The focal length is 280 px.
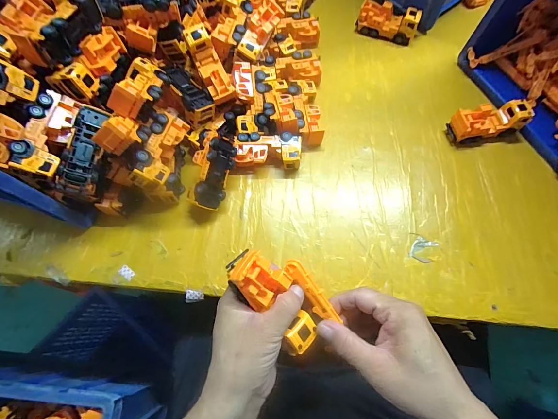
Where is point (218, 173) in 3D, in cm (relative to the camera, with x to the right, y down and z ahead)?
(-8.0, -4.8, 37.6)

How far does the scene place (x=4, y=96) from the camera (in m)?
0.287

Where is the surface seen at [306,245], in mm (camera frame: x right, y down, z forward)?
(38, 49, 384)

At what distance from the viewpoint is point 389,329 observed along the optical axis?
248mm

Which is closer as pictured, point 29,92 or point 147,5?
point 29,92

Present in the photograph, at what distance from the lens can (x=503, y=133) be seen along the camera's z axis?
1.428 feet

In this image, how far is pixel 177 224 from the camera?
399 millimetres

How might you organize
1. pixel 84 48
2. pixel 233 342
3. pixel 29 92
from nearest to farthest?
pixel 233 342
pixel 29 92
pixel 84 48

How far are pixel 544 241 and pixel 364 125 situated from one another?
290 mm

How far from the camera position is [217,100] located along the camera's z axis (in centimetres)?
40.2

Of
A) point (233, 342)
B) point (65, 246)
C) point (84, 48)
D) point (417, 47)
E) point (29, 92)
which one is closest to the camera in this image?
point (233, 342)

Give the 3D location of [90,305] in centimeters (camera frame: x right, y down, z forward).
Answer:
(-54.7, 27.7, 82.1)

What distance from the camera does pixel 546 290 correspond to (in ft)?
1.166

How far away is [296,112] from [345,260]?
0.225 m

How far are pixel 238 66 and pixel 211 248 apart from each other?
262 mm

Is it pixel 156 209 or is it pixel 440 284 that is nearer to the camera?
pixel 440 284

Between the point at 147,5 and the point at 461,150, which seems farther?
the point at 461,150

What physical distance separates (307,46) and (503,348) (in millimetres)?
1165

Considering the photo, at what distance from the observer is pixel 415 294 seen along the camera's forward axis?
360mm

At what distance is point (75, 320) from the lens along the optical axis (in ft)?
2.565

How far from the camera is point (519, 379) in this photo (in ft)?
3.121

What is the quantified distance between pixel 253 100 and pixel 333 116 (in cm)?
13.7

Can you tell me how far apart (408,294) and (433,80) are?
368 millimetres
